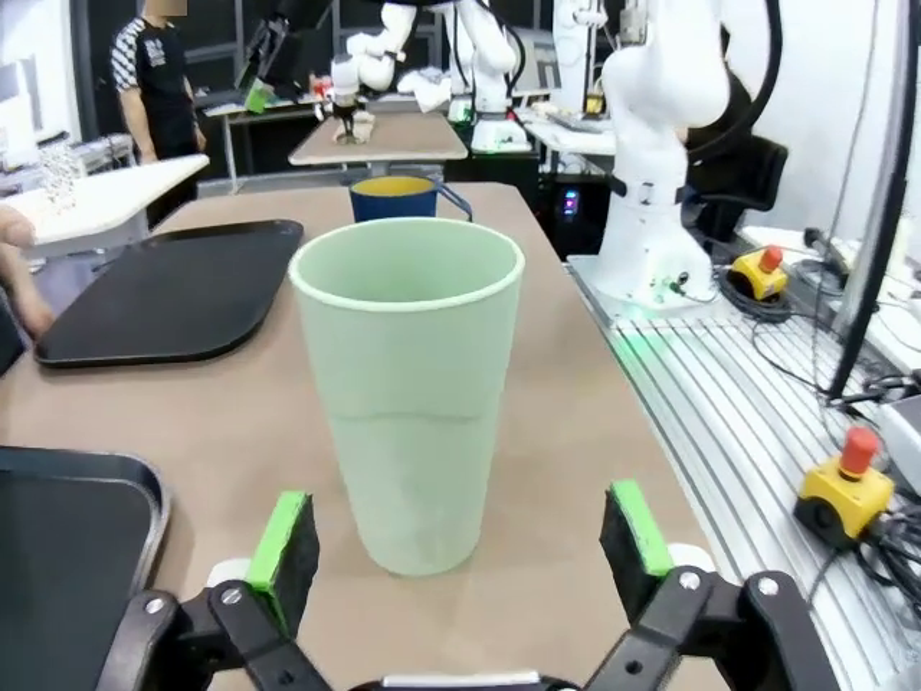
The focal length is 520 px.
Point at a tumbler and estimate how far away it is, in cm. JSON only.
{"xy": [409, 389], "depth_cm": 17.7}
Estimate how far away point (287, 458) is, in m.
0.321
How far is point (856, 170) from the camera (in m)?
1.974
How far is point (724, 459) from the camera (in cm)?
51.7
